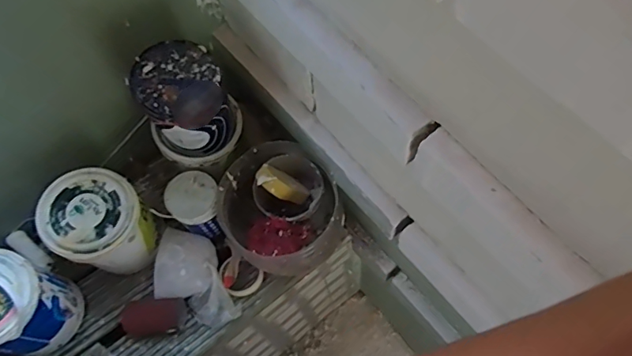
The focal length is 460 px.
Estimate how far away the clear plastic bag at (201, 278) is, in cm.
98.7
